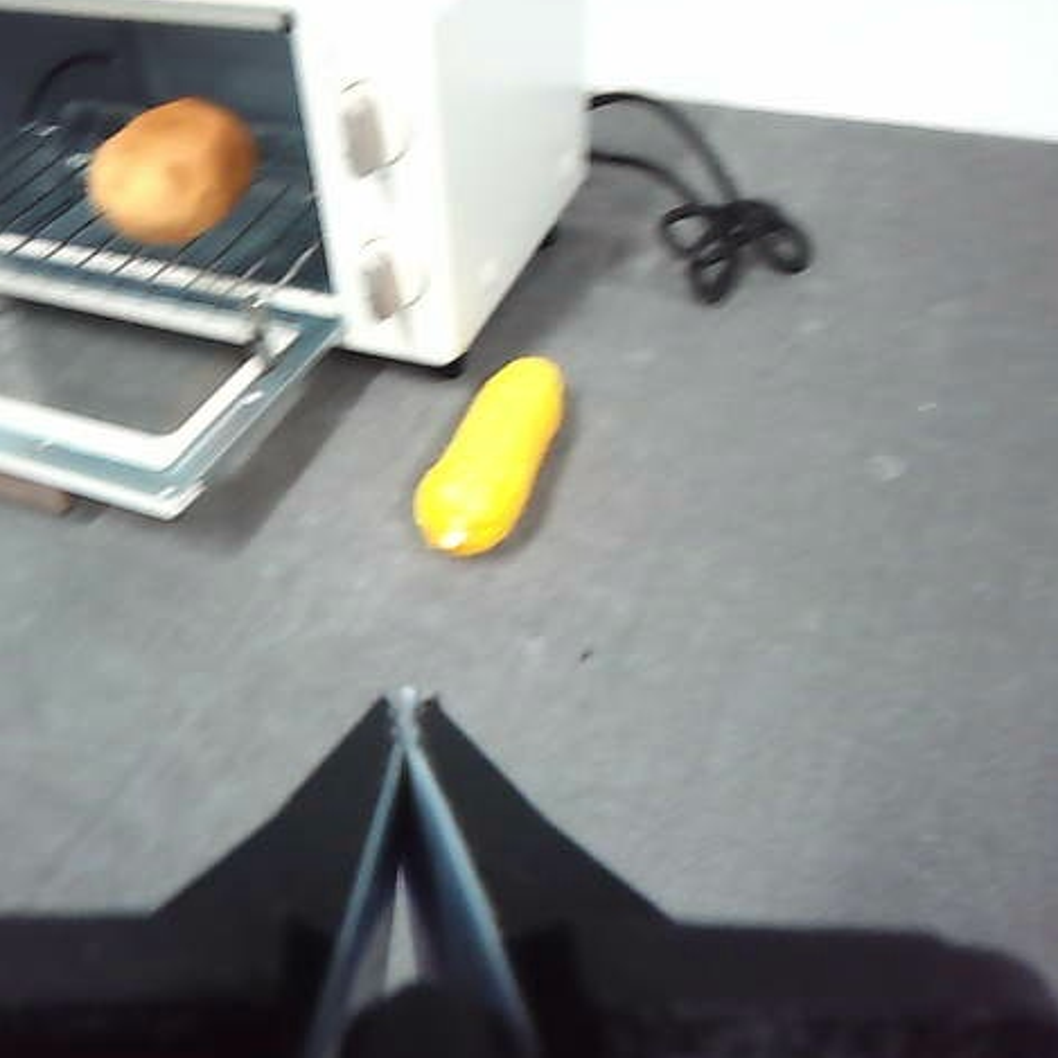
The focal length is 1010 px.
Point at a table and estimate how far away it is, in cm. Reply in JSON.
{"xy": [849, 616], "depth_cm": 42.6}
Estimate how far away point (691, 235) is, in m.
0.617
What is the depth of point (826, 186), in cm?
66.6
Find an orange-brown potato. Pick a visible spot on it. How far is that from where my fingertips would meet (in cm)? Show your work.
Where the fingertips would meet: at (411, 720), depth ~ 13.4 cm
Orange-brown potato: at (172, 168), depth ~ 49.7 cm
Forward = object depth - fingertip depth = 49.7 - 13.4 = 36.3 cm
Right of the fingertips ~ -11.7 cm
Down from the fingertips ~ -20.0 cm
Distance = sqrt(forward**2 + right**2 + down**2) = sqrt(36.3**2 + (-11.7)**2 + (-20.0)**2) = 43.1 cm
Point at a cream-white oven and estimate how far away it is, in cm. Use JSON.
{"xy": [474, 120], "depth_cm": 47.2}
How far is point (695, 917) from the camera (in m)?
0.347
